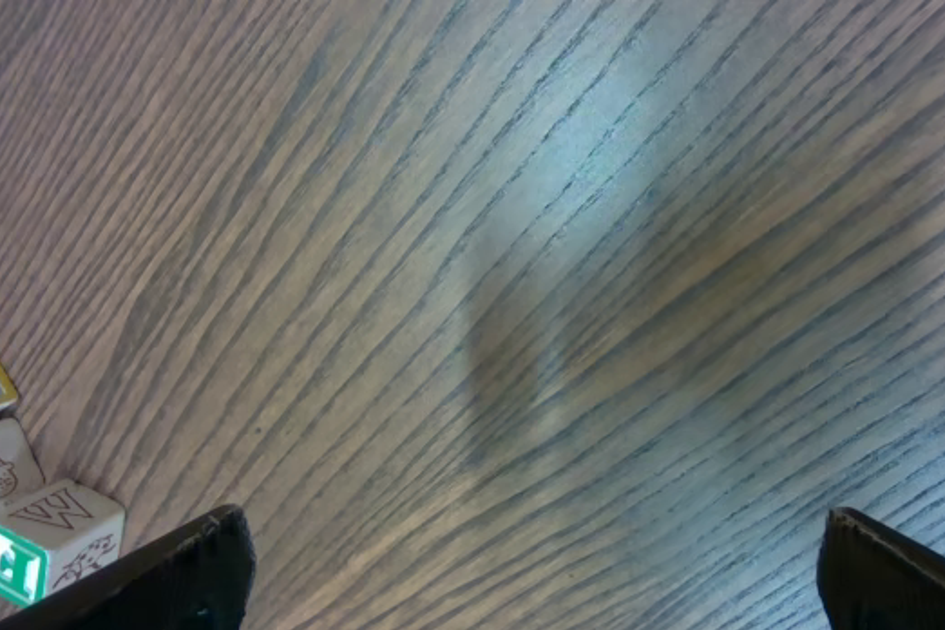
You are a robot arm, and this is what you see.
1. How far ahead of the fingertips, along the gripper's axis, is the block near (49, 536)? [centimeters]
8.6
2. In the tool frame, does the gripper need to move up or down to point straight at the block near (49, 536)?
down
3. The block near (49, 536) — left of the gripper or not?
yes
